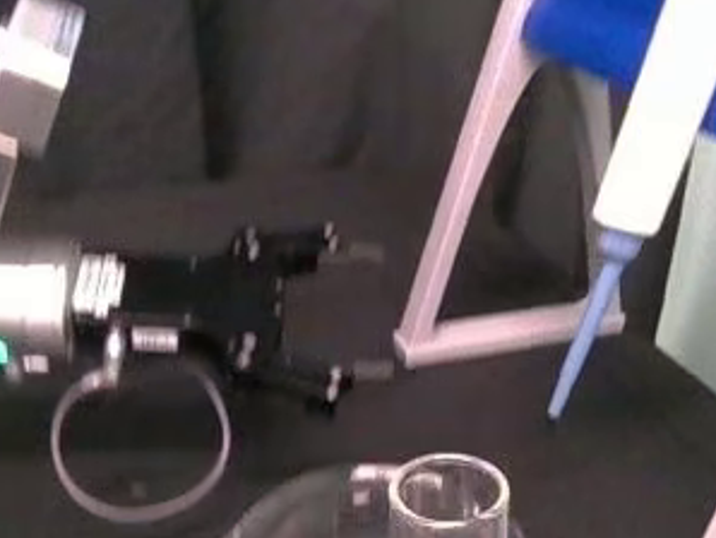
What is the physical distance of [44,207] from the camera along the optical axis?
83.4 centimetres

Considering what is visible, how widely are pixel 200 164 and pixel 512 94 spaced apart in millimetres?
407

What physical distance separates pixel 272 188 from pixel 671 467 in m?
0.474

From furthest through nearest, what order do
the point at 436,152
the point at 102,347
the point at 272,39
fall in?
1. the point at 436,152
2. the point at 272,39
3. the point at 102,347

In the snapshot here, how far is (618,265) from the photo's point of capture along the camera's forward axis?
16.59 inches

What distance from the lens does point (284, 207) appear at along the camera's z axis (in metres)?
0.844

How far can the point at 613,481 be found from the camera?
51.9 centimetres

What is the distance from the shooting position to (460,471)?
13.7cm

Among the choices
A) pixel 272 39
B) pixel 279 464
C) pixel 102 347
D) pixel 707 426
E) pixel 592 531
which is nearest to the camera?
pixel 102 347

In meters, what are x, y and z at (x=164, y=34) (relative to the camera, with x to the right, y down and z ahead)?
(-0.163, -0.197, 0.819)

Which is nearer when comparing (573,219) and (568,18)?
(568,18)

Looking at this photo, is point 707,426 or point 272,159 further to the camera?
point 272,159

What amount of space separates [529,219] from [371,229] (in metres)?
0.239

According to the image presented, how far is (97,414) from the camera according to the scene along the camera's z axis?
0.554m

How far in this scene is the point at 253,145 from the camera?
2.969 ft

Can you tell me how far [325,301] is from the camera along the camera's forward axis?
69.6 cm

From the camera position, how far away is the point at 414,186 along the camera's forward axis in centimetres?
89.5

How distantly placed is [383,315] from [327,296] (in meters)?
0.049

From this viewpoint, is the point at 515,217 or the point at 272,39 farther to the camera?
the point at 515,217

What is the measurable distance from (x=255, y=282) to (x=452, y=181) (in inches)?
6.70

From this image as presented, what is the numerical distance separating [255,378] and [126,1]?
0.476 metres

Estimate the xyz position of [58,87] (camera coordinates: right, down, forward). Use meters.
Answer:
(-0.105, -0.063, 0.339)

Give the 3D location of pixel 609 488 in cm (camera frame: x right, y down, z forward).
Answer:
(13.9, 12.2, 51.2)
